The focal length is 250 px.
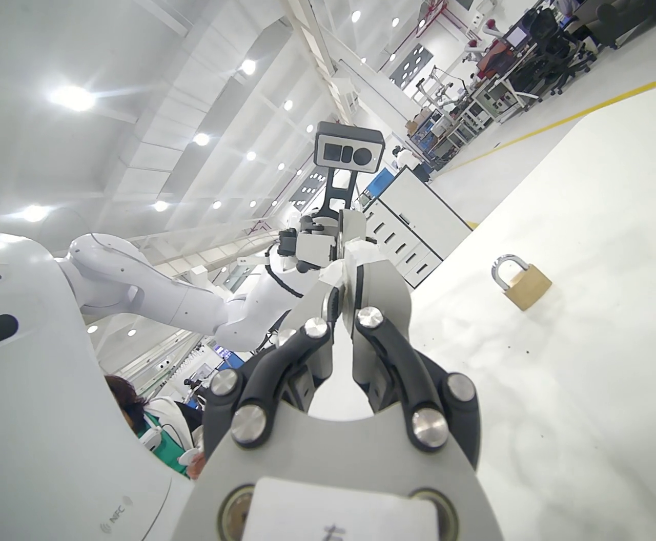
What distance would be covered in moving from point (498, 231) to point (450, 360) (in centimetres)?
26.3

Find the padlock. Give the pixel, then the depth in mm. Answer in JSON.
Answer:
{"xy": [521, 285], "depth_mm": 262}

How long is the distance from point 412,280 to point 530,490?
2.20 meters

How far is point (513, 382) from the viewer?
8.53 inches

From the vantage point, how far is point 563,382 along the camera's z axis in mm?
178

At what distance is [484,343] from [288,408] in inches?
11.69

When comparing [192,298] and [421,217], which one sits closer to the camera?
[192,298]

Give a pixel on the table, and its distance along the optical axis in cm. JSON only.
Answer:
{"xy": [589, 204], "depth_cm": 28.7}

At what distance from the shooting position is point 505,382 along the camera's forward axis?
0.22 metres

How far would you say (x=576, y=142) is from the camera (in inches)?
15.97

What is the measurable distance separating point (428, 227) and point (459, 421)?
7.433 ft

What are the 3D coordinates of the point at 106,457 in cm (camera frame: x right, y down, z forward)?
(-26.7, 23.9, 25.4)

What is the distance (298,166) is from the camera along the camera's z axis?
6.03 m

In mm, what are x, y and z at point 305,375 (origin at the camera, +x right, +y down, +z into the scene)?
(-8, 40, 81)

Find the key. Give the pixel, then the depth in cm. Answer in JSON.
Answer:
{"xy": [345, 293], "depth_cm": 11.5}

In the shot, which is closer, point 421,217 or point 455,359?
point 455,359

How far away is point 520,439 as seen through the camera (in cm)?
17.6

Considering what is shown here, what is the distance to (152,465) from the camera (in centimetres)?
31.3

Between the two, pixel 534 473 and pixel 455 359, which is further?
pixel 455 359

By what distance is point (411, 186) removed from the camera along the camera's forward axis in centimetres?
210.7
